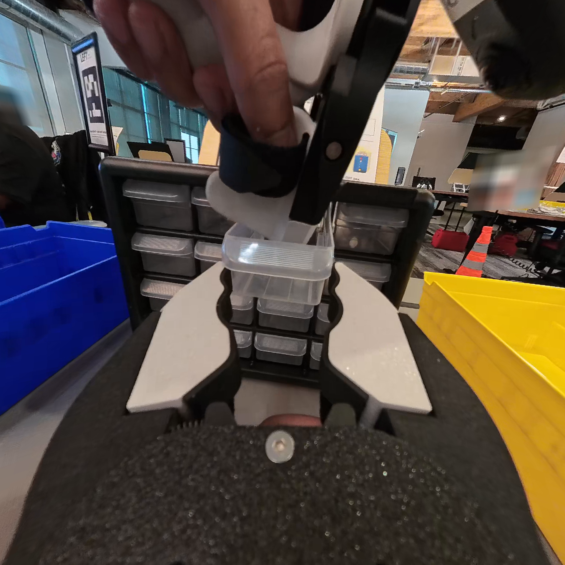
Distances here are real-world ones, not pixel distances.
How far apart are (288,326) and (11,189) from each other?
1163 millimetres

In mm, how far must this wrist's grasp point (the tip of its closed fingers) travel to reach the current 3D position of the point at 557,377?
433

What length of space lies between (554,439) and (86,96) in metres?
1.328

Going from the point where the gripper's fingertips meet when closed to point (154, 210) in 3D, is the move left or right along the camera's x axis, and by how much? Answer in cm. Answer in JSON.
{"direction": "left", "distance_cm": 11.4}

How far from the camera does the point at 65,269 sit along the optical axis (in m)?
0.432

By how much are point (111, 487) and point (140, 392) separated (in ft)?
0.072

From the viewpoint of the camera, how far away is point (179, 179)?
0.187 meters

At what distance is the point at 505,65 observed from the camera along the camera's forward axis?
0.099 metres

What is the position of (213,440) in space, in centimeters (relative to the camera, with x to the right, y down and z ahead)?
(-1.4, 3.3, 5.0)

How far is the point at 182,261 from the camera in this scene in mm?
229

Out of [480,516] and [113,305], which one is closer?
[480,516]

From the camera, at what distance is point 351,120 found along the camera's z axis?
83mm

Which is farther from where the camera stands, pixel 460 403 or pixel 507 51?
pixel 507 51

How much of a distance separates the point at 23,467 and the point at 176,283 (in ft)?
0.567

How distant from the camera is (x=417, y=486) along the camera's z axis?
0.144 feet

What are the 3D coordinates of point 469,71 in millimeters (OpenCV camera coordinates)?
(3096, -3496, 3931)

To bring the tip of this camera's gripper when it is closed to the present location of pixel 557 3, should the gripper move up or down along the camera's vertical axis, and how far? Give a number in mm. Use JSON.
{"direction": "up", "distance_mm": 83}

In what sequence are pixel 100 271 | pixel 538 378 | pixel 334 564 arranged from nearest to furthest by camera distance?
pixel 334 564
pixel 538 378
pixel 100 271

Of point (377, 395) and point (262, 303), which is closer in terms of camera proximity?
point (377, 395)

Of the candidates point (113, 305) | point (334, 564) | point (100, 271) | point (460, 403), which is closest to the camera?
point (334, 564)

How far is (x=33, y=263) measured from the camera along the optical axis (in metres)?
0.383

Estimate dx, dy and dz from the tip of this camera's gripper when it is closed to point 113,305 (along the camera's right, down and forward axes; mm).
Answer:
(-222, 40, 170)

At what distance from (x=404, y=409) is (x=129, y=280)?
0.249m

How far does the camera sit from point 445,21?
140.64 inches

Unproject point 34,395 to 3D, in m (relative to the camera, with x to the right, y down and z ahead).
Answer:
(-0.240, 0.109, 0.229)

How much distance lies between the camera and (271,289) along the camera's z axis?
4.93 inches

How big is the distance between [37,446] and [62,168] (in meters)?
1.397
